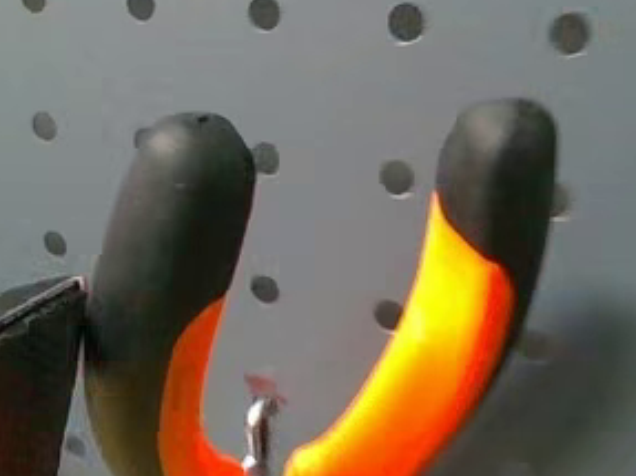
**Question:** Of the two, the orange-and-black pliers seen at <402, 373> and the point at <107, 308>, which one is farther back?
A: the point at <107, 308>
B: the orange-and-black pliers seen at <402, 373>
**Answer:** B: the orange-and-black pliers seen at <402, 373>

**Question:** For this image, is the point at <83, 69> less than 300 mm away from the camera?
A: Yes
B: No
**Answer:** A: Yes

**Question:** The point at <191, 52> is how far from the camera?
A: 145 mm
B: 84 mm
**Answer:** A: 145 mm

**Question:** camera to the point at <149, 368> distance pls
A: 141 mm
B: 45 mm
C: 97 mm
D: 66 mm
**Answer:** C: 97 mm

